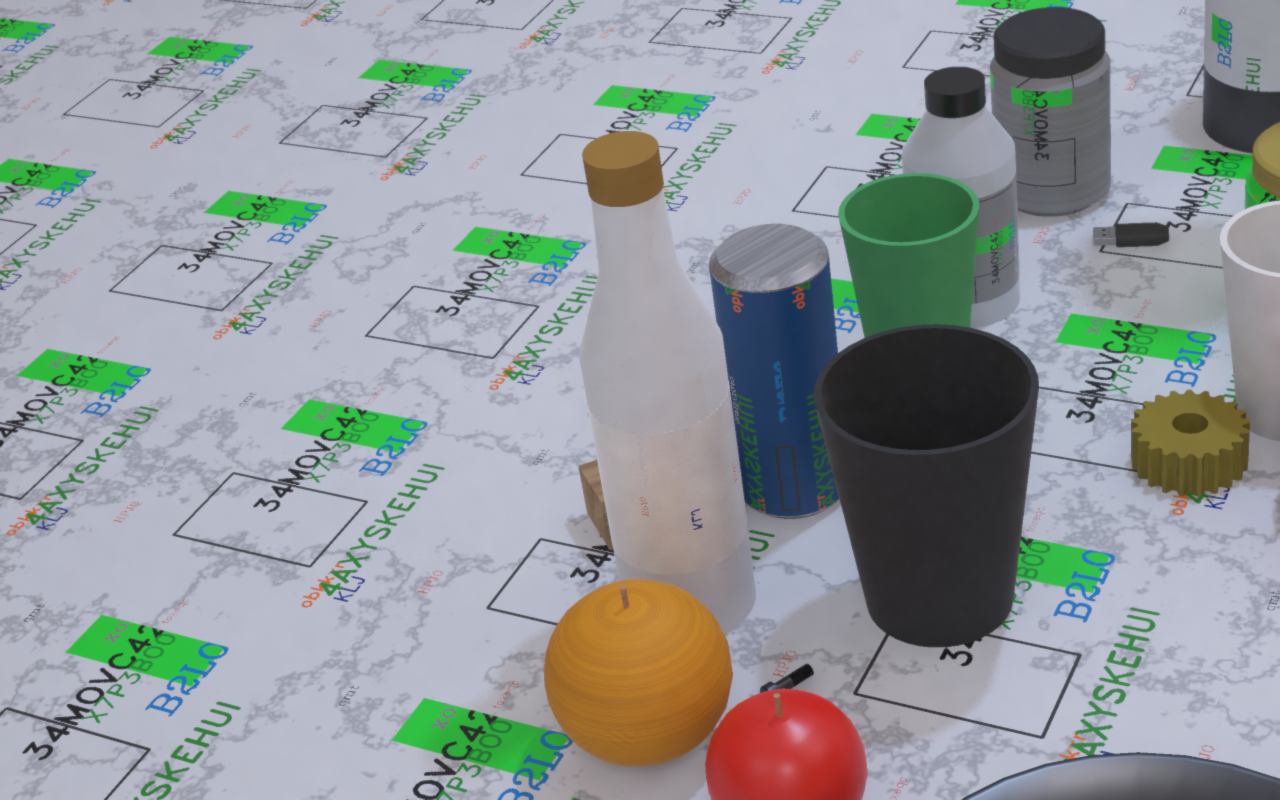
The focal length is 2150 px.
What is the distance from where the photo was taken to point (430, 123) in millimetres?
1382

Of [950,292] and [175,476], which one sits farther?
[175,476]

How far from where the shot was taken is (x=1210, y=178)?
120.3 cm

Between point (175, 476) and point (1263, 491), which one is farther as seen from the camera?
point (175, 476)

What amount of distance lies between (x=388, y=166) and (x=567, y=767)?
0.55 metres

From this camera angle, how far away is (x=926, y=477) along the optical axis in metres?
0.85

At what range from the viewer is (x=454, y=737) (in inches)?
36.07

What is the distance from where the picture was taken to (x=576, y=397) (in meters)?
1.11

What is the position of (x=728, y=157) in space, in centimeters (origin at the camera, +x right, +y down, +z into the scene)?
(5.3, -14.6, 129.5)

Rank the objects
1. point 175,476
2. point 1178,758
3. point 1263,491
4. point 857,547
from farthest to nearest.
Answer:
point 175,476 → point 1263,491 → point 857,547 → point 1178,758

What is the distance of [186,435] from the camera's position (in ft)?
3.70

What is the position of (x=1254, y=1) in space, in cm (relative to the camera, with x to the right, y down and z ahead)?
(33.3, -21.6, 116.6)

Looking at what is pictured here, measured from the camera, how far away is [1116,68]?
4.336ft

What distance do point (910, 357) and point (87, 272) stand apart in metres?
0.58

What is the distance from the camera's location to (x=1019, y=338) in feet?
3.61

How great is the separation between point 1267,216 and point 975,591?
0.24 metres

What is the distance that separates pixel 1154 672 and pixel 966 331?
162 mm
